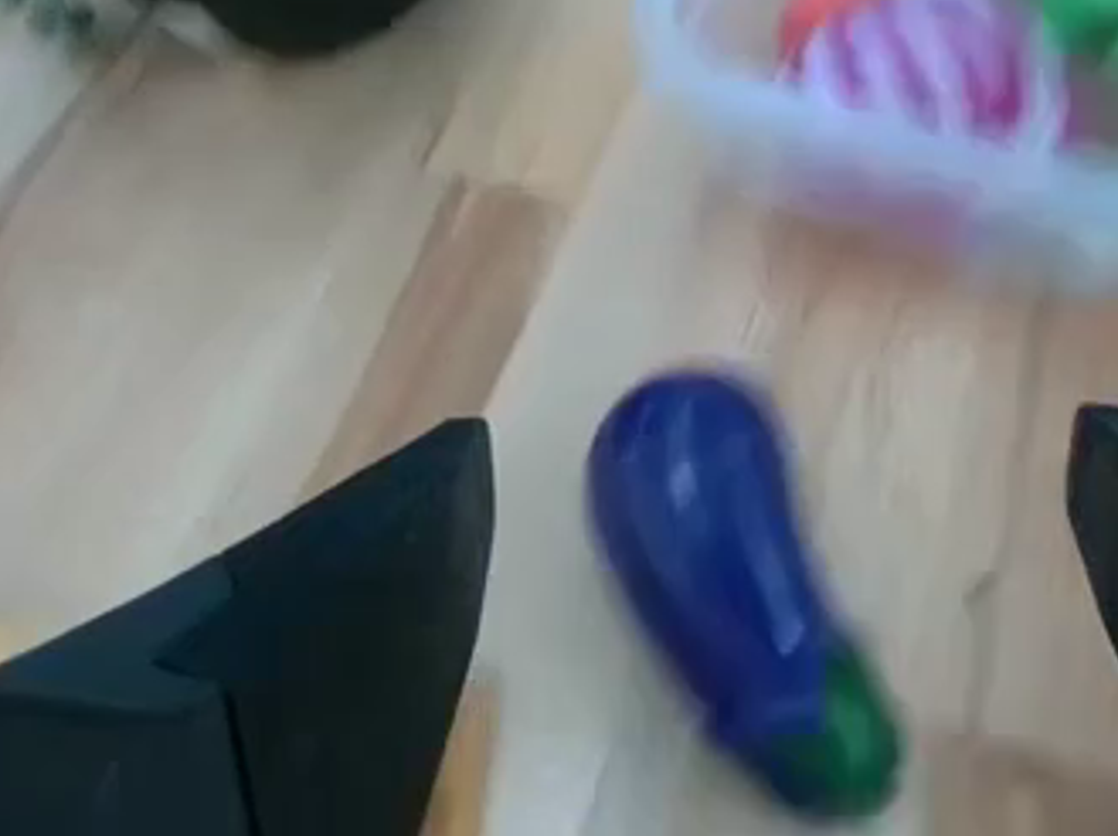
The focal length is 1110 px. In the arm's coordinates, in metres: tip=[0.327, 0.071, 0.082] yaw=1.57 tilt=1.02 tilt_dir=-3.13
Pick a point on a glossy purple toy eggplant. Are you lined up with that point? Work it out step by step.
Glossy purple toy eggplant: at (732, 582)
Going straight down, the gripper lands at: (756, 679)
Offset right in the image: about -0.003 m
Offset up in the image: about 0.014 m
Image right, in the arm's axes = (cos(yaw), sin(yaw)) = (cos(1.57), sin(1.57)) = (0.001, 1.000)
Image up, in the arm's axes = (-sin(yaw), cos(yaw)) = (-1.000, 0.001)
Move = offset right * image right + offset up * image up = -0.003 * (0.001, 1.000) + 0.014 * (-1.000, 0.001) = (-0.014, -0.003) m
New position = tip + move = (0.327, 0.071) + (-0.014, -0.003) = (0.313, 0.068) m
Distance to move = sqrt((-0.014)^2 + (-0.003)^2) = 0.014 m
Lined up (within 0.02 m)? 0.014 < 0.02, so yes
